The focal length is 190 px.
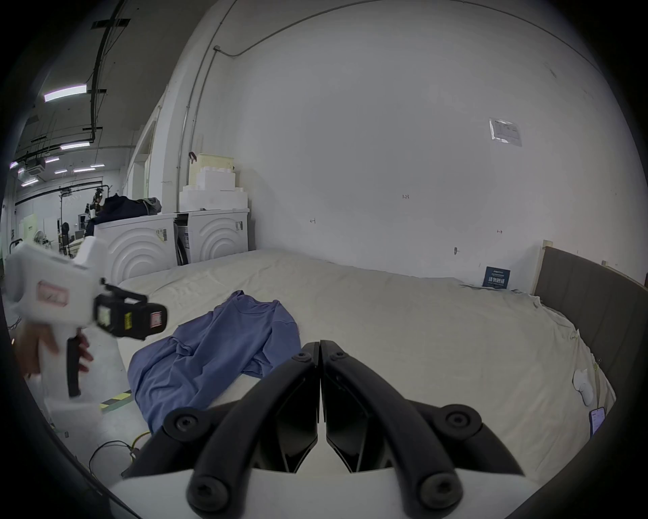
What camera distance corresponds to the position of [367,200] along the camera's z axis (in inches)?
45.80

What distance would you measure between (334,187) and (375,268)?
0.61 metres

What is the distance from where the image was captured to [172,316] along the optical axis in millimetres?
494

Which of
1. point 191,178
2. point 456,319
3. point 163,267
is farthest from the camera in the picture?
point 191,178

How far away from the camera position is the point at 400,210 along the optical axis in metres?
1.07

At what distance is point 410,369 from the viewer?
0.36m

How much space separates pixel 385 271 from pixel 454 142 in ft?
3.03

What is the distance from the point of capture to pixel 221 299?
65.0 cm

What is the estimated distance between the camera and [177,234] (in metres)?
1.06

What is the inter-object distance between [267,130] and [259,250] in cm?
109.3

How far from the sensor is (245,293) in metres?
0.71

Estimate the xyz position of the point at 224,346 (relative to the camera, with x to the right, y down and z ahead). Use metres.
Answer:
(-0.248, 0.215, 0.408)

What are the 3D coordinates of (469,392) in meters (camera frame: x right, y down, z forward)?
(0.308, 0.280, 0.264)

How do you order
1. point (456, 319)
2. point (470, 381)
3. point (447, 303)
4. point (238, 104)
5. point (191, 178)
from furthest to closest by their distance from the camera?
point (238, 104), point (191, 178), point (447, 303), point (456, 319), point (470, 381)

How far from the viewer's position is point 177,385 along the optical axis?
0.856 feet

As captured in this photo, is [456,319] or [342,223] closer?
[456,319]

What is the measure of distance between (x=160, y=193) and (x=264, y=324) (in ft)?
6.46

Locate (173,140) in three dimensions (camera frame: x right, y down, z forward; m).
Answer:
(-1.624, -1.285, 1.367)

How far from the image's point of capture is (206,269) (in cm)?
93.8

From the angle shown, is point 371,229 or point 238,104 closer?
point 371,229

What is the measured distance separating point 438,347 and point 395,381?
7.26 inches

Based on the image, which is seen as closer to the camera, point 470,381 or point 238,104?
point 470,381

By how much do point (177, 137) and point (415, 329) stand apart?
8.473 ft
